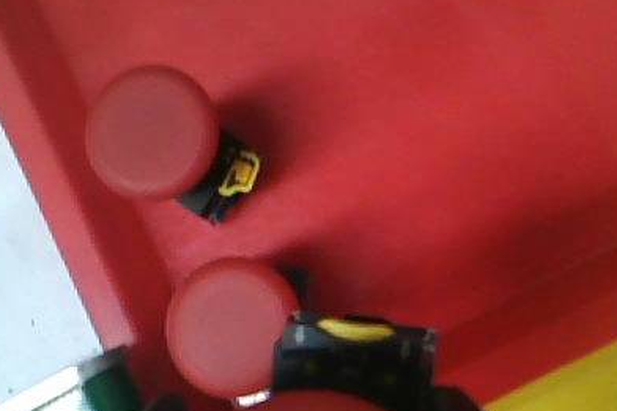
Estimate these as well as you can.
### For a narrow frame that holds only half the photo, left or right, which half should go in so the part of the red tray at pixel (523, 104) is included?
right

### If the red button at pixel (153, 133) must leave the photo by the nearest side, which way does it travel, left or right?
left

